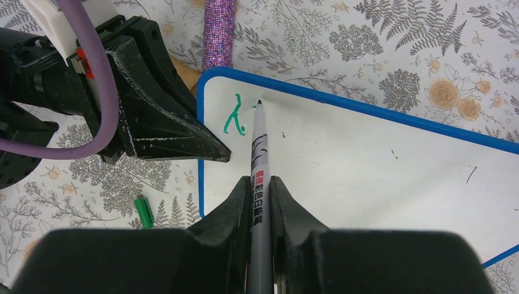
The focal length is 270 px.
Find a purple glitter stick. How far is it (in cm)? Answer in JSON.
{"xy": [218, 21], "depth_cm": 32.2}
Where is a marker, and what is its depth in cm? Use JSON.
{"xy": [260, 272], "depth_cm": 9.1}
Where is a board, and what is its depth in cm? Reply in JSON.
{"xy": [382, 169], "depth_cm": 21.0}
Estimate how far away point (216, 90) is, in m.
0.20
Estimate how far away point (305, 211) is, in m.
0.09
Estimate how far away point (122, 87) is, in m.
0.18
